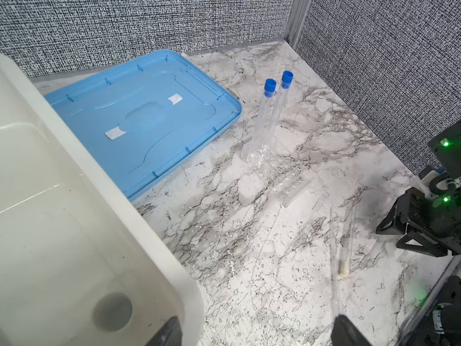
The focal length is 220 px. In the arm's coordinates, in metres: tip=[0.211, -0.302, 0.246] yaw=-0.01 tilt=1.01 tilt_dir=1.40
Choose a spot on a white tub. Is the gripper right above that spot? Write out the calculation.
White tub: pixel (44, 242)
Where the gripper would land: (210, 337)
Offset right in the image ~ -0.231 m
Offset up in the image ~ 0.108 m
Image right, in the arm's axes = (cos(yaw), sin(yaw)) = (cos(-0.01), sin(-0.01)) = (1.000, -0.010)
Image up, in the arm's axes = (-sin(yaw), cos(yaw)) = (0.010, 1.000)
Move = offset right * image right + offset up * image up = -0.231 * (1.000, -0.010) + 0.108 * (0.010, 1.000) = (-0.230, 0.110) m
Target = tip + move = (0.211, -0.302) + (-0.230, 0.110) = (-0.019, -0.192) m
Distance to move = sqrt((-0.230)**2 + 0.110**2) = 0.255 m
Lined up (within 0.02 m)? 0.255 >= 0.02, so no
